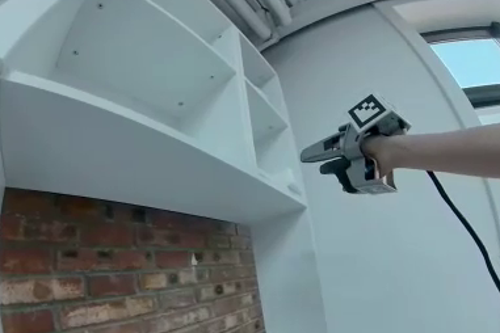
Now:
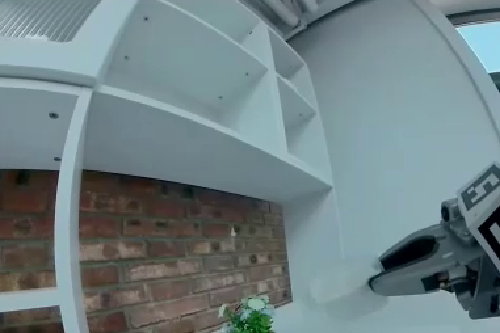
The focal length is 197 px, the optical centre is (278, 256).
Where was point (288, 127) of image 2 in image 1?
[256, 139]
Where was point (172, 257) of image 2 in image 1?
[119, 295]
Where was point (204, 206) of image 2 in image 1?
[157, 231]
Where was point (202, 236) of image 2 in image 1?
[156, 267]
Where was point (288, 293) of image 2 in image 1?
[260, 323]
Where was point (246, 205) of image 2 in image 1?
[208, 227]
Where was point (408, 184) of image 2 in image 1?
[389, 202]
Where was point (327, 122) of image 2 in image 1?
[299, 136]
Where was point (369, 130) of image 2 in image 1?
hidden
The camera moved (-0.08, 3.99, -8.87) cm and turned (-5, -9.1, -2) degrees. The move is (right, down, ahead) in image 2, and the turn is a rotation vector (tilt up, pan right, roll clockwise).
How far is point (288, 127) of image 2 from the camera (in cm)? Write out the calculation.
In image 1: (256, 139)
Lens distortion: too large to triangulate
Estimated depth ~ 75.3 cm
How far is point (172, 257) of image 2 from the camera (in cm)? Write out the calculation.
In image 1: (119, 295)
Lens distortion: too large to triangulate
Estimated depth ~ 52.9 cm
